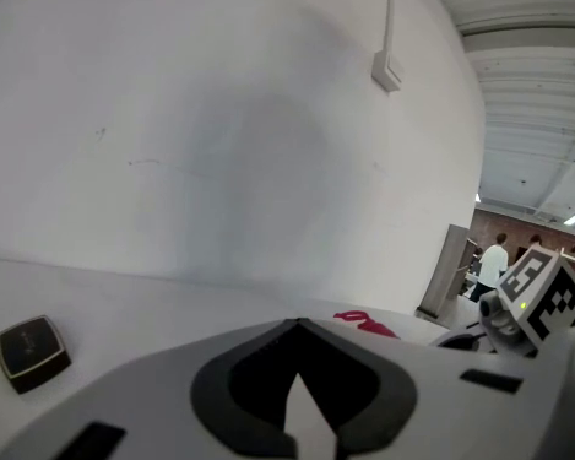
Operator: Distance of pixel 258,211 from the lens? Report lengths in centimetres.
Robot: About 32.8 cm.
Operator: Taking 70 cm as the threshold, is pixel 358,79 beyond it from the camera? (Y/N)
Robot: N.
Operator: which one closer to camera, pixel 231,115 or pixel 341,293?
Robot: Pixel 231,115.
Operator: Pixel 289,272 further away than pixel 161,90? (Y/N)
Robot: Y.
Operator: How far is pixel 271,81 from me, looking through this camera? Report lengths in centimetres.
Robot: About 27.3 cm.
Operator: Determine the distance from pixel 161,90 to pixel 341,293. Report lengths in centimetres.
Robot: About 60.3 cm.
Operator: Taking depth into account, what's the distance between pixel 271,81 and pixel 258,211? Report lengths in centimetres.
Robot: About 23.4 cm.
